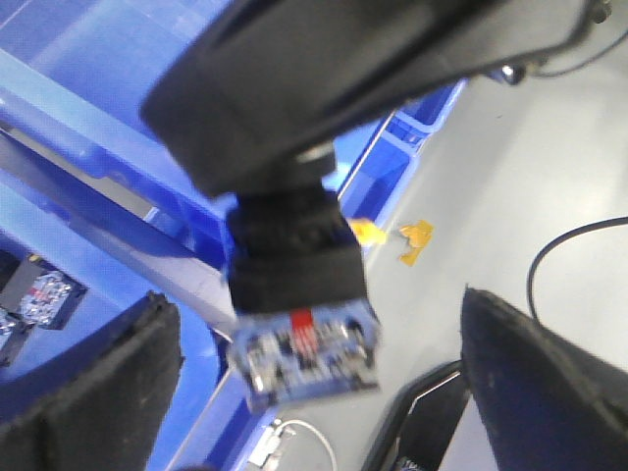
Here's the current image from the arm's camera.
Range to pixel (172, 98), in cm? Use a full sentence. The distance from the camera to pixel (172, 98) is 14.5 cm.
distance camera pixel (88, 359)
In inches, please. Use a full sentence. The z-distance from the camera to pixel (88, 359) is 3.2 in.
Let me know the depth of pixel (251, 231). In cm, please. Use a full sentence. The distance between the lens and pixel (251, 231) is 15.6 cm.
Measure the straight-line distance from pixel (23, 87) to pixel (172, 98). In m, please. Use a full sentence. The distance separating pixel (23, 87) and pixel (172, 98) is roughly 0.150 m.
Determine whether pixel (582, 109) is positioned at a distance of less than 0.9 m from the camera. nope
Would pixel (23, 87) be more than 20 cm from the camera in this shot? yep
